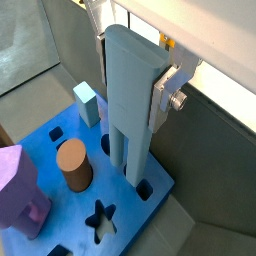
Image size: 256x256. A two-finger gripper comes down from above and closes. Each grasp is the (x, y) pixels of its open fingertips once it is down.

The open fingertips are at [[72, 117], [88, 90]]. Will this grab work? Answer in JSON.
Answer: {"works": true}

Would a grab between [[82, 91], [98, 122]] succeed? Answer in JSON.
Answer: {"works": true}

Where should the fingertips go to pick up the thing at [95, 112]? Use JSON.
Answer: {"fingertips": [[76, 116], [97, 99]]}

